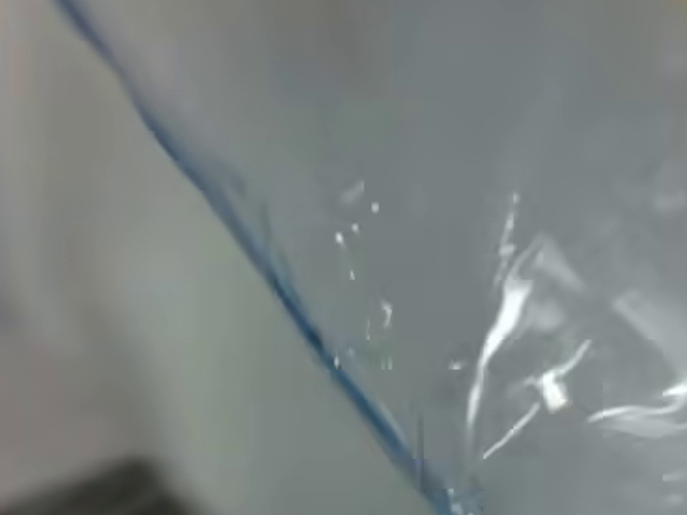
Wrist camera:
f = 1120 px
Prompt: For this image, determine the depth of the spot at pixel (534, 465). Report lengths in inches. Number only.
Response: 13.3

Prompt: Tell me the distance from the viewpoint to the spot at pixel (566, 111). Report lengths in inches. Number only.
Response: 11.3

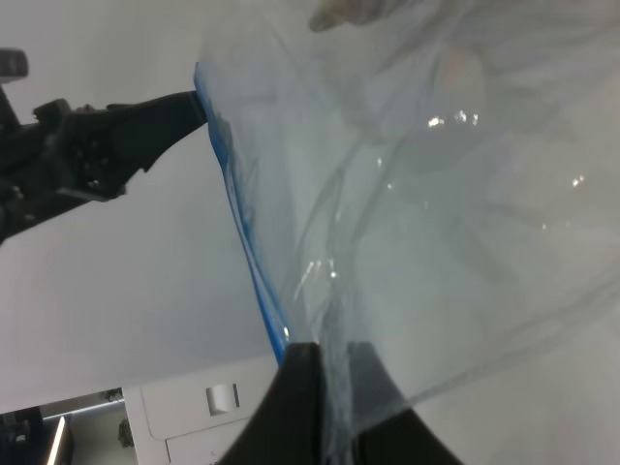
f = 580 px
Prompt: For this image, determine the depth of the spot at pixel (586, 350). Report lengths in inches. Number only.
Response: 11.7

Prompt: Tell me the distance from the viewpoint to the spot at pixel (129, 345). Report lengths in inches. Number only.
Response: 19.9

